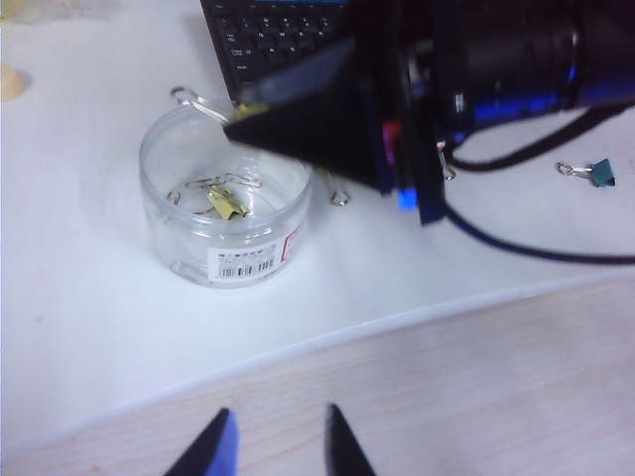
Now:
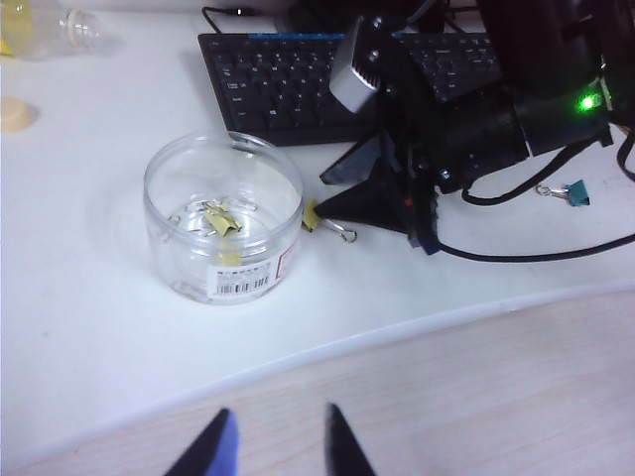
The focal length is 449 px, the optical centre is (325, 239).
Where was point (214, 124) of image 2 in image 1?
[217, 94]
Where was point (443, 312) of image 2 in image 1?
[457, 299]
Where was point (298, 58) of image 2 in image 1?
[307, 22]
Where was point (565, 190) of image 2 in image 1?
[588, 170]
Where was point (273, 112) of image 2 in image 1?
hidden
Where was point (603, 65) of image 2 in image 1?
moved
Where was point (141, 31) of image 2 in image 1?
out of view
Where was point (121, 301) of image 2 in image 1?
[117, 283]
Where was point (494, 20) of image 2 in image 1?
moved
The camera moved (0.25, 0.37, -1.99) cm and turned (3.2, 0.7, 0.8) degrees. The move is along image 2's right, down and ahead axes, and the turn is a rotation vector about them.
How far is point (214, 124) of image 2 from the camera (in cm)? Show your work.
Match in image 1: (217, 94)
Lens distortion: small
Corrected for the turn = (217, 94) rotated by (-3.2, -0.7, -0.8) degrees = (211, 122)
Shift in x = 211 - 214 = -3 px, too small to triangulate
Estimated depth ~ 41.5 cm
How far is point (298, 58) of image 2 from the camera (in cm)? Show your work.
Match in image 1: (307, 22)
Lens distortion: small
Corrected for the turn = (307, 22) rotated by (-3.2, -0.7, -0.8) degrees = (299, 52)
Shift in y = 52 - 58 = -6 px, too small to triangulate
Estimated depth ~ 45.4 cm
